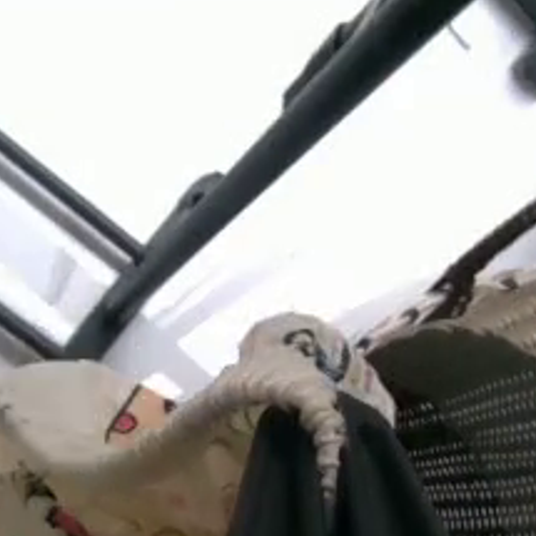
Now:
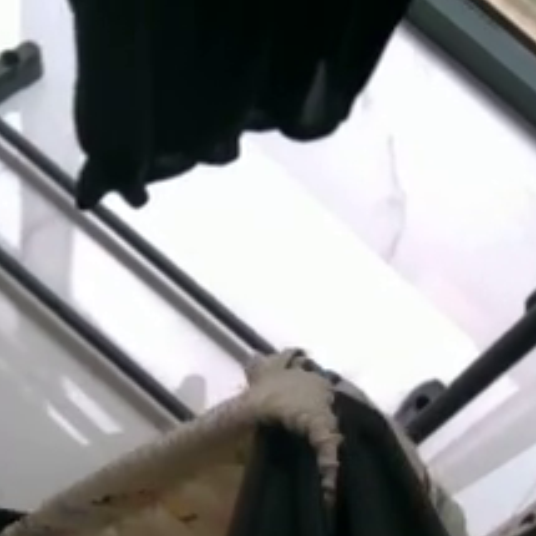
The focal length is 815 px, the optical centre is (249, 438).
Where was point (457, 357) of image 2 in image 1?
[247, 140]
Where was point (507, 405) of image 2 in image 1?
[305, 199]
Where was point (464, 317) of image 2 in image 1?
[257, 87]
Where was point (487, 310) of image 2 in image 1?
[285, 77]
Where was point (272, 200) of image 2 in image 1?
out of view
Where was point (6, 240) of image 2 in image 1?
out of view
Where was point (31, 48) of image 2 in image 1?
out of view
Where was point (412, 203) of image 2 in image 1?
out of view
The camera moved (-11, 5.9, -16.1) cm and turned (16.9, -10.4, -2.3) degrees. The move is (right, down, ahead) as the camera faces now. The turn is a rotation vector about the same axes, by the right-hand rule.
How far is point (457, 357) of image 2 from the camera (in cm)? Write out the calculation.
In image 1: (247, 140)
Lens distortion: small
Without the rotation = (247, 140) rotated by (-16.9, 10.4, 2.3) degrees = (400, 394)
Parallax in x = 400 - 457 = -57 px
Pixels from centre = 400 - 249 = 151 px
Depth = (focal length × move right - pixels from centre × move ahead) / parallax = (815 × (-11) - 151 × (-16.1)) / (-57) = (-8965 - (-2431.1)) / (-57) = -6533.9 / (-57) = 114.6 cm
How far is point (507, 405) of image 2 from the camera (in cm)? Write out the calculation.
In image 1: (305, 199)
Lens distortion: small
Without the rotation = (305, 199) rotated by (-16.9, 10.4, 2.3) degrees = (458, 449)
Parallax in x = 458 - 507 = -49 px
Pixels from centre = 458 - 249 = 209 px
Depth = (focal length × move right - pixels from centre × move ahead) / parallax = (815 × (-11) - 209 × (-16.1)) / (-49) = (-8965 - (-3364.9)) / (-49) = -5600.1 / (-49) = 114.3 cm
